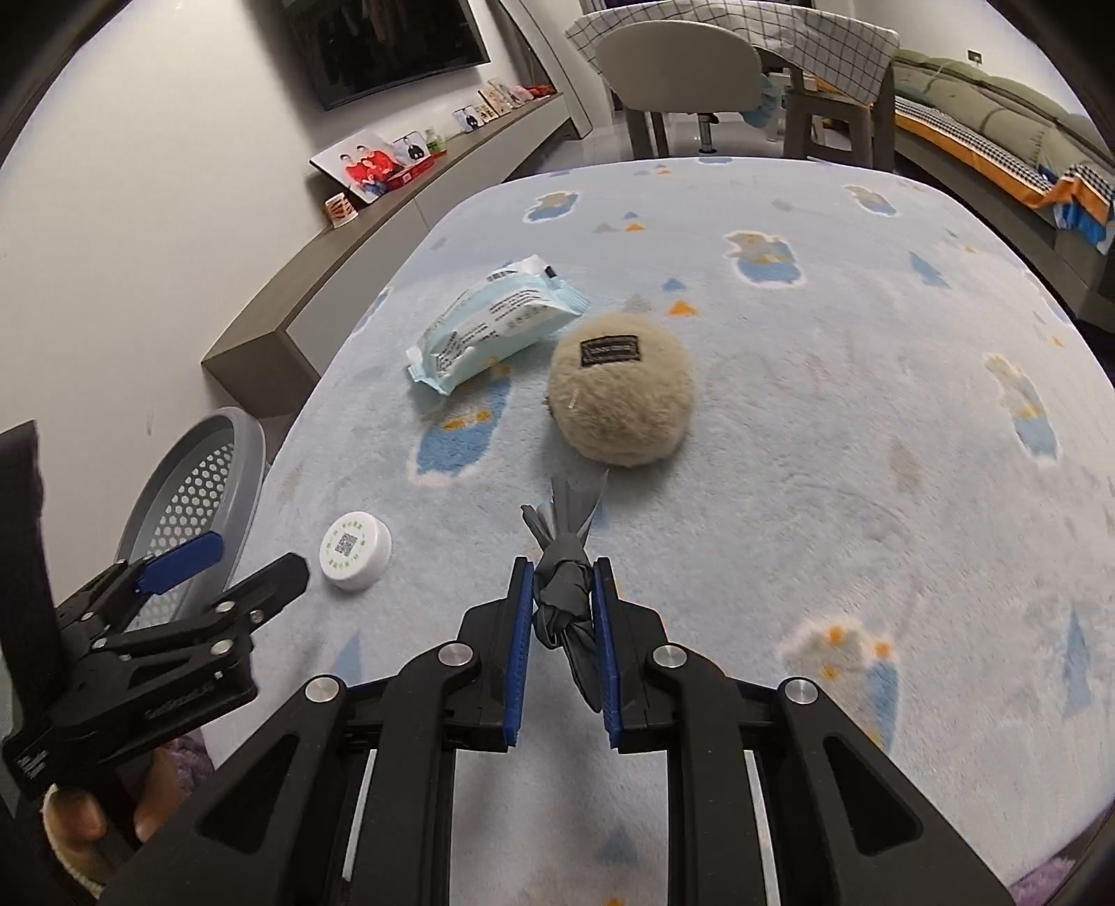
Which has the narrower real-world width, the white round cap at (x=354, y=558) or the beige plush ball? -> The white round cap.
In terms of the image's left and right, which way does the white round cap at (x=354, y=558) go to reach the beige plush ball? -> Right.
Assuming the white round cap at (x=354, y=558) stays put, should the beige plush ball be carried down or up in the picture to reach it? -> Down.
